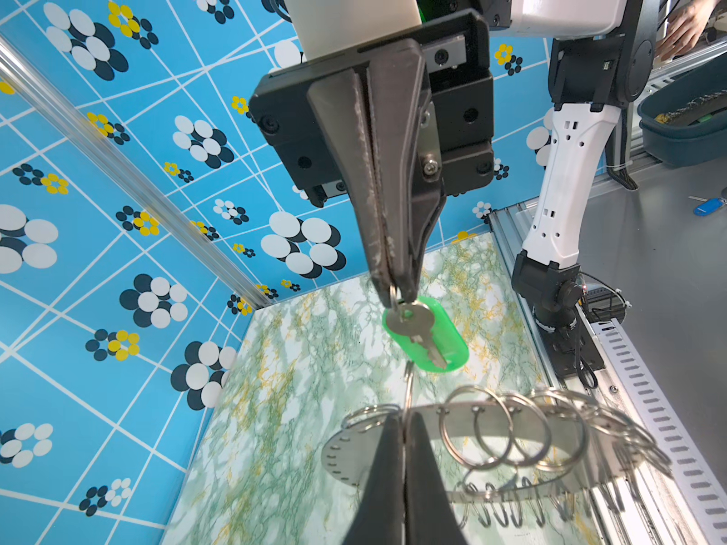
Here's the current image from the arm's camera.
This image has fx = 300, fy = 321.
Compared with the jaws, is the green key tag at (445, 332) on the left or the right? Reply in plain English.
Compared with the jaws, the green key tag at (445, 332) is off to the right.
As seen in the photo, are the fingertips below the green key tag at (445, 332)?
Yes.
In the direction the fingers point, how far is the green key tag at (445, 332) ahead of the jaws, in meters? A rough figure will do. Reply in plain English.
To be level with the green key tag at (445, 332), the gripper must still advance 0.02 m.
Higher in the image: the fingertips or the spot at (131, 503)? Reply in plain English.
The fingertips are higher in the image.
